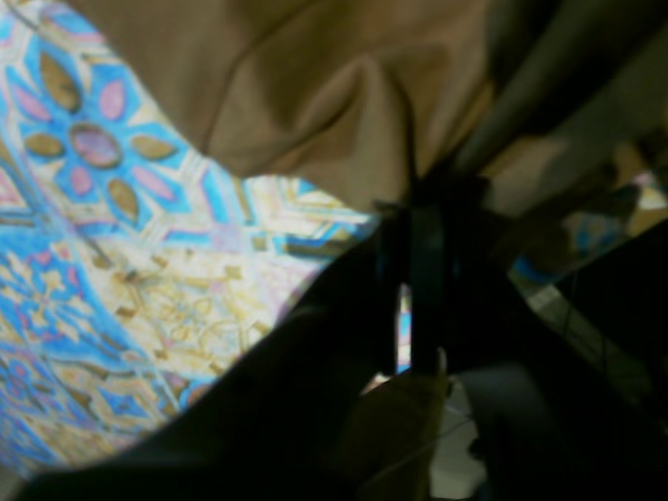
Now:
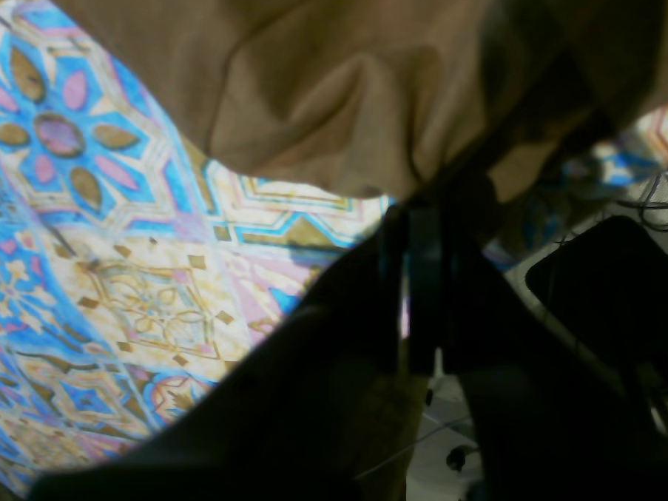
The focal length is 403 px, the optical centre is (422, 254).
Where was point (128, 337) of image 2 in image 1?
[164, 345]
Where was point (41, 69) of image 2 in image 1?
[75, 77]
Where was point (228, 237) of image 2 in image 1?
[265, 248]
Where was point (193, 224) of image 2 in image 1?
[230, 235]
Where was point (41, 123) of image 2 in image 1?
[76, 133]
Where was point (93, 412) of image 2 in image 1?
[130, 416]
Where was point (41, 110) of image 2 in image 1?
[76, 120]
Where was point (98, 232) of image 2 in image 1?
[135, 243]
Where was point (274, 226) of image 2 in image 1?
[314, 237]
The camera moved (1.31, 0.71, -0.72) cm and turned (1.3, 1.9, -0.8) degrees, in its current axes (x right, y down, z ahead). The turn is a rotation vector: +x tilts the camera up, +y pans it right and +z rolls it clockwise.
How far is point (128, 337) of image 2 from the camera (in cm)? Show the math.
Match in image 1: (164, 345)
Lens distortion: small
With the camera's turn undone = (164, 345) rotated by (-1.3, -1.9, 0.8) degrees = (142, 353)
Parallax in y = 353 - 337 = 16 px
Pixels from centre = 353 - 254 = 99 px
Depth = (focal length × move down - pixels from centre × move ahead) / parallax = (403 × 0.71 - 99 × (-0.72)) / 16 = (286.13 - (-71.28)) / 16 = 357.41 / 16 = 22.3 cm
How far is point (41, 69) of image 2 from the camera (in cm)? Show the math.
Match in image 1: (75, 77)
Lens distortion: too large to triangulate
Depth by eye ≈ 13.9 cm
